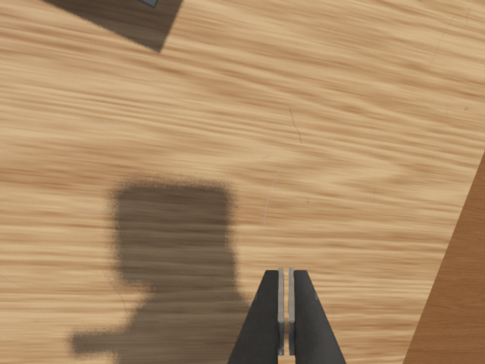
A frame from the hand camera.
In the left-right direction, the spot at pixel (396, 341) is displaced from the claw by 6.4 centimetres to the right.
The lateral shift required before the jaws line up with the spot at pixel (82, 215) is 8.2 centimetres to the left.
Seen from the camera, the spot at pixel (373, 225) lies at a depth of 28.5 centimetres.
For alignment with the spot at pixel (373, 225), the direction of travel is right.
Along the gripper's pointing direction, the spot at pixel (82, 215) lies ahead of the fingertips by 11.1 centimetres.
